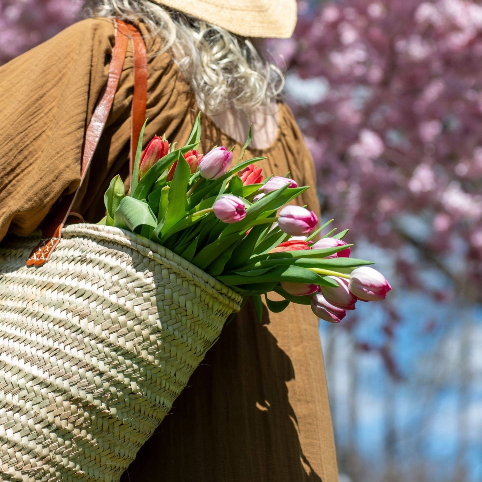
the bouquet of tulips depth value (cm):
107.2
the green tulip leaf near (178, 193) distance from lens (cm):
106.3
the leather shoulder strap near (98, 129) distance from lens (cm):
121.2
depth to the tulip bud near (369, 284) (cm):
102.9
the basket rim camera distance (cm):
105.9
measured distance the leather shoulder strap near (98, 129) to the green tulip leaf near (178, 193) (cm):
22.2
